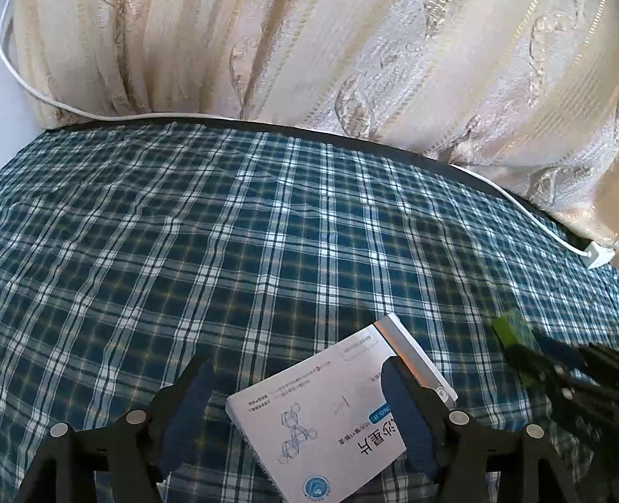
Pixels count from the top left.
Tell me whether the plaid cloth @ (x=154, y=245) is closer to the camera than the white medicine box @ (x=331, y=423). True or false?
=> false
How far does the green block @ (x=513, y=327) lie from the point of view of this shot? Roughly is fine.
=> 0.17 m
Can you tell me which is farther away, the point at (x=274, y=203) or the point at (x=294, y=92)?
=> the point at (x=294, y=92)
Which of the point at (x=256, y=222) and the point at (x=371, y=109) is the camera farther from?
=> the point at (x=371, y=109)
